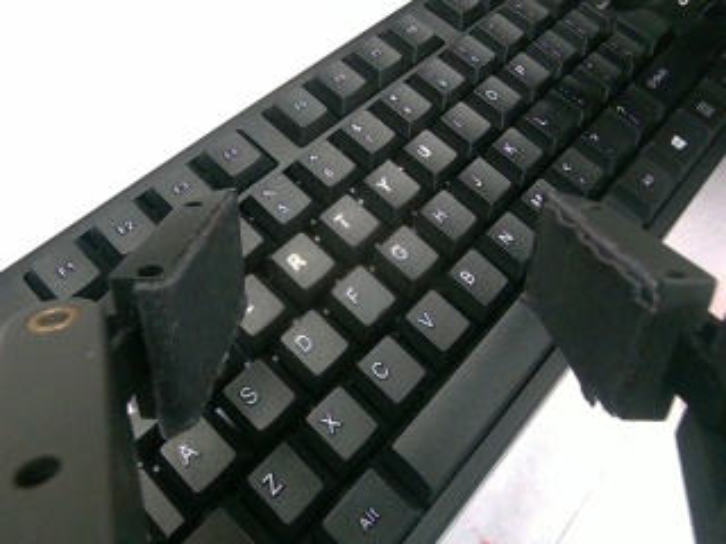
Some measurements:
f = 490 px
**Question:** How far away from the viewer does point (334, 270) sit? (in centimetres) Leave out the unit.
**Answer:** 13.8

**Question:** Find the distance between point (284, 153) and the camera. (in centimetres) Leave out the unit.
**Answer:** 15.6

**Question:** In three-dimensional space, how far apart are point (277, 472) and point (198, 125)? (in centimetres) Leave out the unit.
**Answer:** 12.6

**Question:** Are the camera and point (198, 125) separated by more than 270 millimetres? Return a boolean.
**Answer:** False

